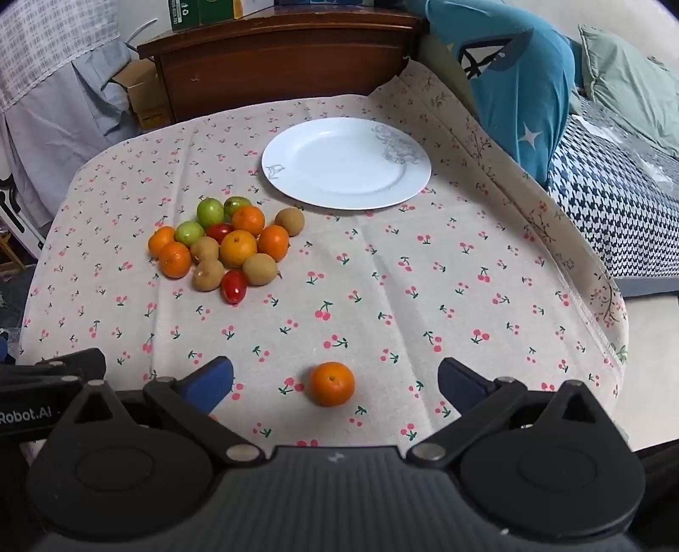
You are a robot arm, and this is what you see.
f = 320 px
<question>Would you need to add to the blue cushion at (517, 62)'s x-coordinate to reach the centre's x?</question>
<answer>no</answer>
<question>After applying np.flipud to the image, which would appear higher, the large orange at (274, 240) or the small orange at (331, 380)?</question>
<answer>the small orange</answer>
